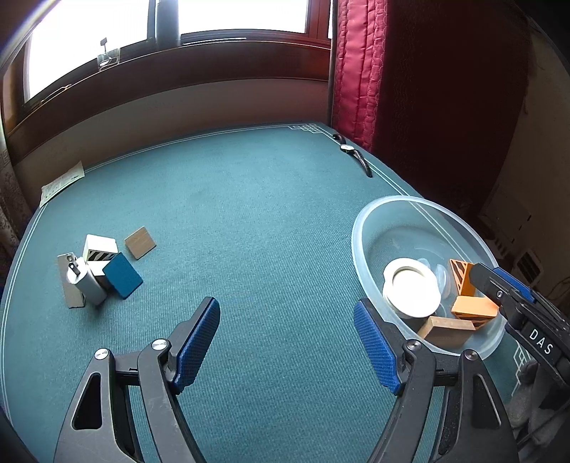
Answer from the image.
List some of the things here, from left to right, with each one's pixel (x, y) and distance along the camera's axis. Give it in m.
blue block: [119, 272], 0.170 m
brown wooden block: [139, 243], 0.207 m
clear plastic bowl: [388, 229], 0.263 m
white round lid: [410, 286], 0.183 m
brown wooden block: [442, 332], 0.145 m
orange block: [460, 269], 0.205 m

